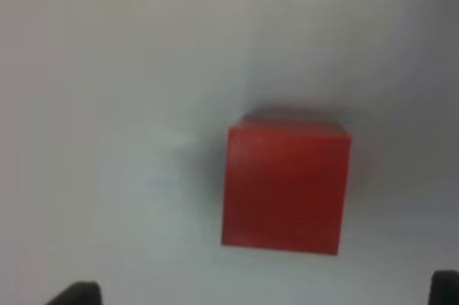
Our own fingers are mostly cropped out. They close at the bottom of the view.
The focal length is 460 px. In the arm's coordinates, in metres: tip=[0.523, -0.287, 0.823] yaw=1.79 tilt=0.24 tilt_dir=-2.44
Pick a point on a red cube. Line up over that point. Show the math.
Red cube: at (283, 191)
Going straight down, the gripper lands at: (268, 255)
Offset right in the picture ≈ 0.005 m
Offset up in the picture ≈ 0.022 m
Picture right, in the arm's axes = (cos(yaw), sin(yaw)) = (cos(1.79), sin(1.79)) = (-0.217, 0.976)
Picture up, in the arm's axes = (-sin(yaw), cos(yaw)) = (-0.976, -0.217)
Move = offset right × picture right + offset up × picture up = 0.005 × (-0.217, 0.976) + 0.022 × (-0.976, -0.217) = (-0.023, 0.000) m
New position = tip + move = (0.523, -0.287) + (-0.023, 0.000) = (0.500, -0.287) m
Length of the move = √((-0.023)² + 0.000²) = 0.023 m
Lined up before the move (within 0.02 m)? 0.023 ≥ 0.02, so no
